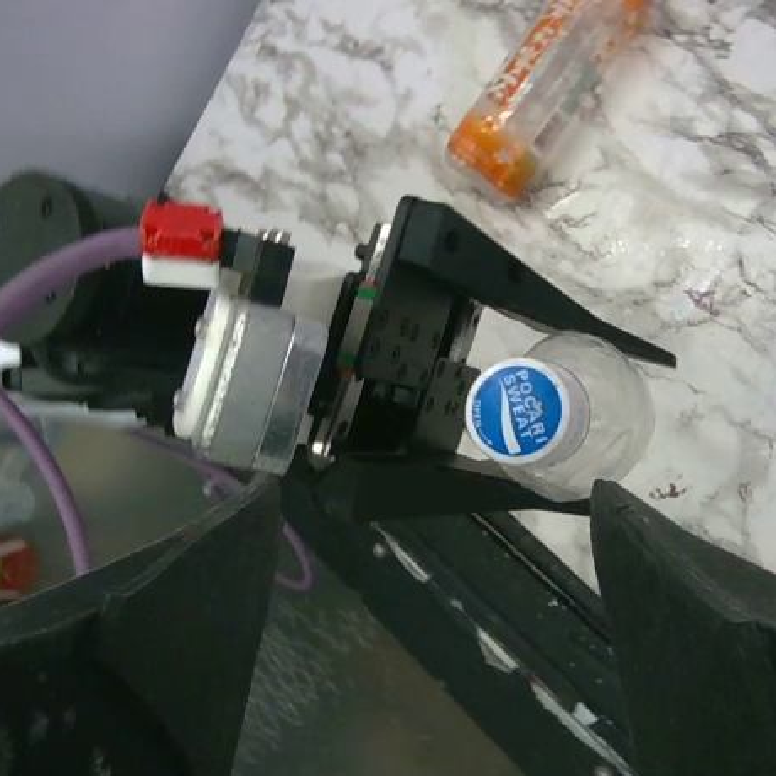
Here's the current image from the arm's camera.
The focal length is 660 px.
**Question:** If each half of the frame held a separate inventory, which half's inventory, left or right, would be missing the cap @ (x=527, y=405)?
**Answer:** left

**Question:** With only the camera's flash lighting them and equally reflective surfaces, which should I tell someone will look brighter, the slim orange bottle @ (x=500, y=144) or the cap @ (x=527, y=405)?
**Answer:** the cap

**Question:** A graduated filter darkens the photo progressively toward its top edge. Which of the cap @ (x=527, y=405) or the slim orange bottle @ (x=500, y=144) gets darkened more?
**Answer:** the slim orange bottle

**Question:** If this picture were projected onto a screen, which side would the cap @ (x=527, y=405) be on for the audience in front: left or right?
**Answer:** right

